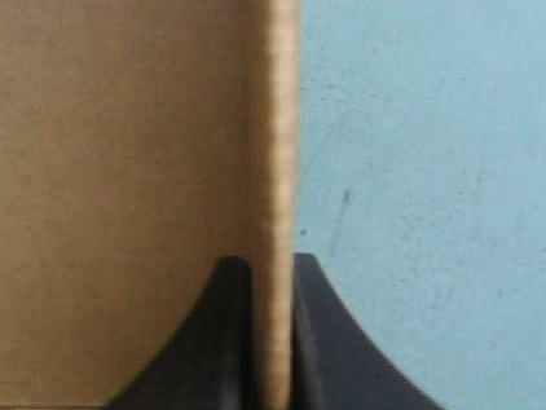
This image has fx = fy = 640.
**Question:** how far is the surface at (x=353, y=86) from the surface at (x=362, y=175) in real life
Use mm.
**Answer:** 63 millimetres

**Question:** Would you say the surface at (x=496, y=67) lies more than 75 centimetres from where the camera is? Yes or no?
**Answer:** no

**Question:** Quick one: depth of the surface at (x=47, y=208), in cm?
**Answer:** 16.5 centimetres

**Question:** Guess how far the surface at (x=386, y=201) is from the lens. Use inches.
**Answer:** 16.6 inches

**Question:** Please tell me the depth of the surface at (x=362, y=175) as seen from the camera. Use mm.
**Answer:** 424 millimetres

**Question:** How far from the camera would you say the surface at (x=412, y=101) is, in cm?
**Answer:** 43.7 centimetres

